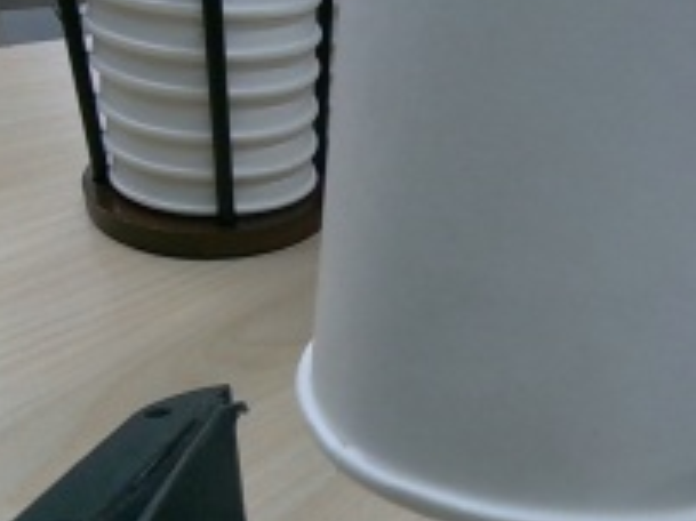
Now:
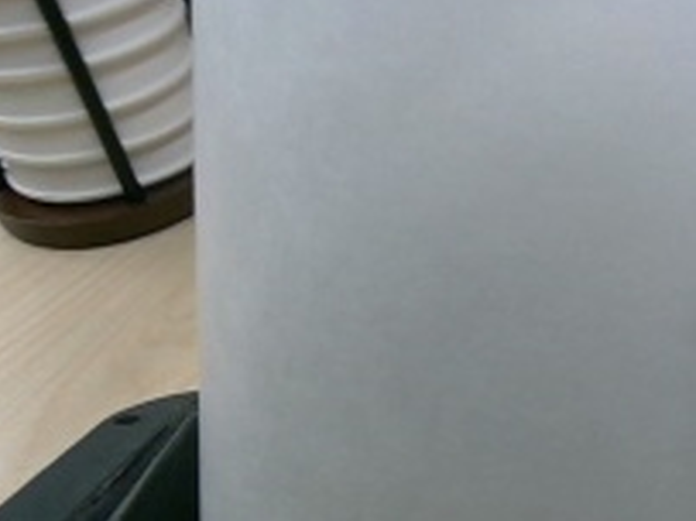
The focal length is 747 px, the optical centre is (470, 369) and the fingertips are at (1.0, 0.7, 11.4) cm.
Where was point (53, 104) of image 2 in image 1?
[182, 121]
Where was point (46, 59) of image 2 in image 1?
[192, 82]
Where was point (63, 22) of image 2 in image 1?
[221, 54]
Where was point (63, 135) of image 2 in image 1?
[180, 150]
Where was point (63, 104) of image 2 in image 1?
[192, 124]
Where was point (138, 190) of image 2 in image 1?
[232, 216]
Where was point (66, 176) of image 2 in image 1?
[168, 186]
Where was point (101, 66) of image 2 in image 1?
[239, 100]
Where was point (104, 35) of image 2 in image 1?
[251, 74]
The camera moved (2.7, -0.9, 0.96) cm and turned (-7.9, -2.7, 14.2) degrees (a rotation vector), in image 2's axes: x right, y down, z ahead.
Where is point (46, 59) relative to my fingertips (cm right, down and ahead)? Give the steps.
Same point in image 1: (192, 82)
Lens distortion: small
Without the rotation = (192, 82) rotated by (7.9, 2.7, -14.2) degrees = (140, 43)
Shift in x = 140 - 46 = 94 px
Pixels from centre = 140 - 470 = -330 px
Depth = (focal length * move right - pixels from centre * move ahead) / shift = (747 * 2.7 - (-330) * 0.96) / 94 = (2016.9 - (-316.8)) / 94 = 2333.7 / 94 = 24.8 cm
Right of the camera ≈ -14.2 cm
Down from the camera ≈ -10.5 cm
From the fingertips = (right, down, depth) - fingertips = (-14.2, -10.5, 24.8) - (1.0, 0.7, 11.4) = (-15.2, -11.2, 13.4) cm
Would closing now pinch that exact spot? no
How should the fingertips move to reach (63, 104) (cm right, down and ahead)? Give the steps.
Same point in image 1: (192, 124)
Lens distortion: small
Without the rotation = (192, 124) rotated by (7.9, 2.7, -14.2) degrees = (153, 87)
Shift in x = 153 - 63 = 90 px
Pixels from centre = 153 - 470 = -317 px
Depth = (focal length * move right - pixels from centre * move ahead) / shift = (747 * 2.7 - (-317) * 0.96) / 90 = (2016.9 - (-304.32)) / 90 = 2321.22 / 90 = 25.8 cm
Right of the camera ≈ -14.2 cm
Down from the camera ≈ -9.3 cm
From the fingertips = (right, down, depth) - fingertips = (-14.2, -9.3, 25.8) - (1.0, 0.7, 11.4) = (-15.2, -10.0, 14.4) cm
Would closing now pinch that exact spot? no
